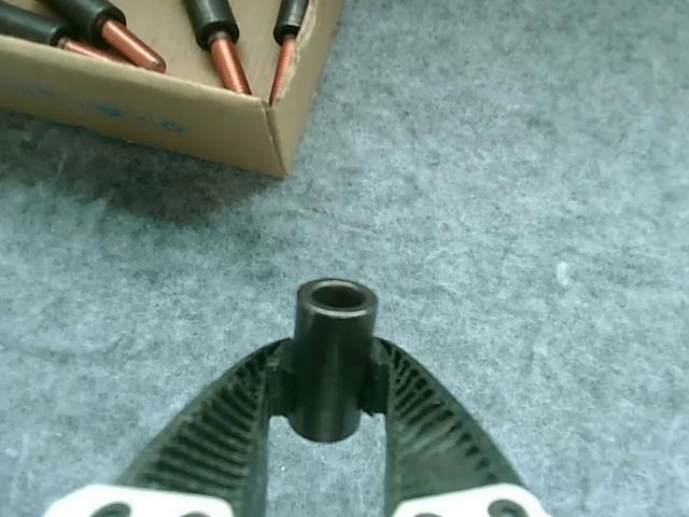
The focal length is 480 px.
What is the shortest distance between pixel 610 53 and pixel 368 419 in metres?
0.183

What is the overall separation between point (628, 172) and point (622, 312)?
0.188ft

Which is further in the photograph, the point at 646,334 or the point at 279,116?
the point at 646,334

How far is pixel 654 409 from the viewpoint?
0.567 feet

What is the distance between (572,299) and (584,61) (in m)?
0.104

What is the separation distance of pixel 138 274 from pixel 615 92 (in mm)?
206

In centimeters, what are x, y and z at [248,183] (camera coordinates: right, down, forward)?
(-4.3, -3.0, 19.3)

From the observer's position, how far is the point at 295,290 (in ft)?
0.597

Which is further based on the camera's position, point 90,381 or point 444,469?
point 90,381

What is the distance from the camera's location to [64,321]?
0.178 meters

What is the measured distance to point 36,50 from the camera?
148 mm

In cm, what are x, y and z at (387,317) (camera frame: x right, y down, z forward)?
(1.1, 2.2, 18.0)

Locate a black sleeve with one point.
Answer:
(335,312)

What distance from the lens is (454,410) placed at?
9.9 centimetres

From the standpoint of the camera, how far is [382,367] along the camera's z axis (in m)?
0.116

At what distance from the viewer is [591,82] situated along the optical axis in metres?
0.206

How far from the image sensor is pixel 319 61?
19.1 cm
